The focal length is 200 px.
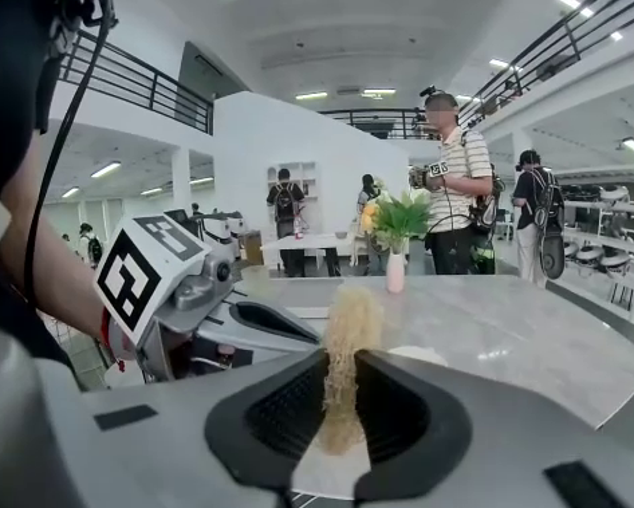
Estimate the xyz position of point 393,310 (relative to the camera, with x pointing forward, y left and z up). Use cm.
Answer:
(50.0, -19.8, -15.1)

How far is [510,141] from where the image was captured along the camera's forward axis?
240.4 centimetres

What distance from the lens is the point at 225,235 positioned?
10.434 feet

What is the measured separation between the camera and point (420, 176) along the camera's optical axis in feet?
3.097

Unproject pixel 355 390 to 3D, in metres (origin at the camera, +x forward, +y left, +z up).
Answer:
(0.101, -0.020, -0.077)

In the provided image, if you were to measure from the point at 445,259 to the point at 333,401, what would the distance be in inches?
47.02

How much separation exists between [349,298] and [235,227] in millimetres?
3738

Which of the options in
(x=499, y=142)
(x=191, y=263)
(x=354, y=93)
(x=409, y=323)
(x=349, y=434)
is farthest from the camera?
(x=354, y=93)

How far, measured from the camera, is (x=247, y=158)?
3.682 m

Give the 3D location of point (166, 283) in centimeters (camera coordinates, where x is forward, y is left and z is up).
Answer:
(11.3, 9.3, -1.9)

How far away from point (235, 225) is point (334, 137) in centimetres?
238.3

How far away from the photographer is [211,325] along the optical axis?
0.437ft

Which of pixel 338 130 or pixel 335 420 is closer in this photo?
pixel 335 420

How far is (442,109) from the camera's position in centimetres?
85.9

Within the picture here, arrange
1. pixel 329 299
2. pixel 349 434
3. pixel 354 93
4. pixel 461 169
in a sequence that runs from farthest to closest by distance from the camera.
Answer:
pixel 354 93
pixel 461 169
pixel 329 299
pixel 349 434

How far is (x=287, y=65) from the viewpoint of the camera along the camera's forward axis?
441.2 centimetres

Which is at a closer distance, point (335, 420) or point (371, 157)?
point (335, 420)

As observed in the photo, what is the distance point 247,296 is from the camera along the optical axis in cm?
21.0

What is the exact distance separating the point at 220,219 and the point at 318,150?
2050 millimetres

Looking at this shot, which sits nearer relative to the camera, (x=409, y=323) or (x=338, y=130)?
(x=409, y=323)

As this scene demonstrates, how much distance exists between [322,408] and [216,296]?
12.3cm

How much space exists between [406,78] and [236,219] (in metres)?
5.285

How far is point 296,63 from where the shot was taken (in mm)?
4328
